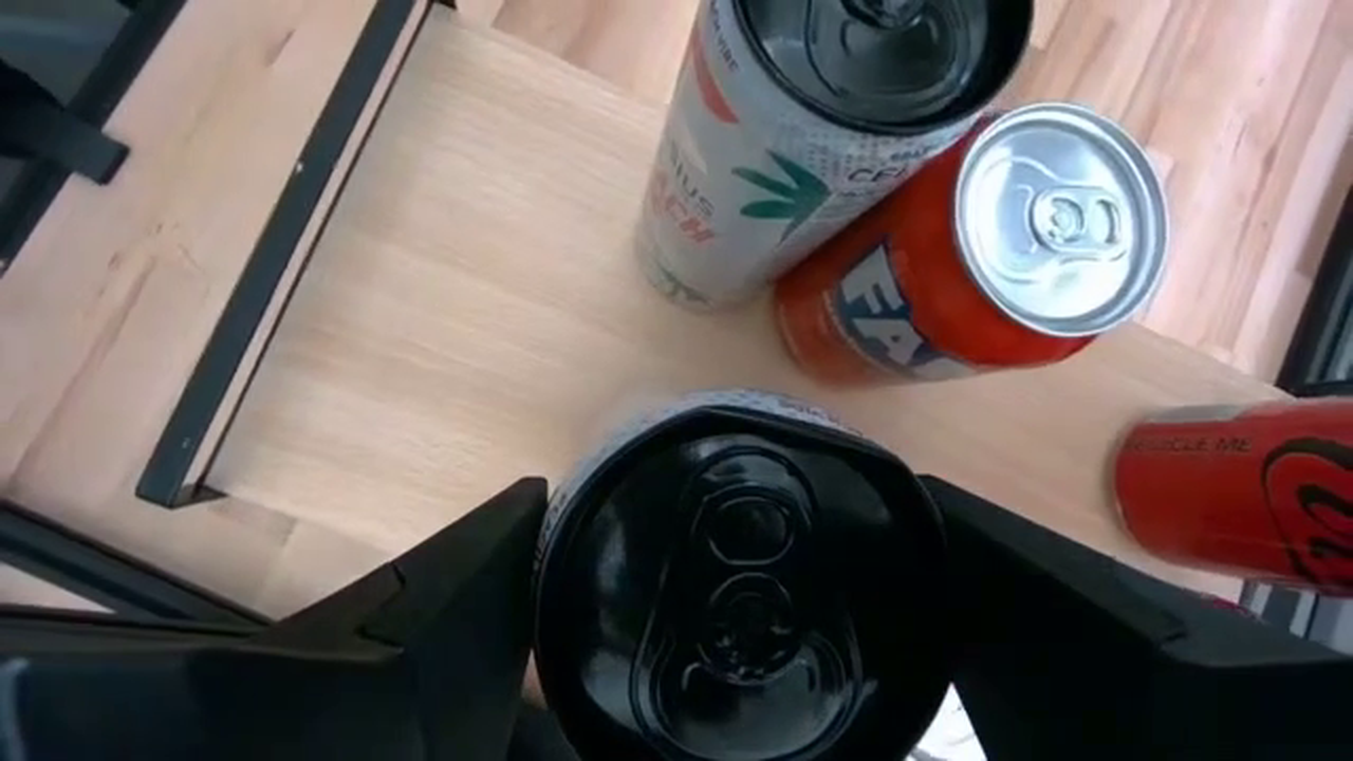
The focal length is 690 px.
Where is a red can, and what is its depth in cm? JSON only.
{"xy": [1233, 474], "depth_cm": 22.9}
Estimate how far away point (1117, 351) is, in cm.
29.2
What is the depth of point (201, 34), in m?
0.380
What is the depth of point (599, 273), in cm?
26.0
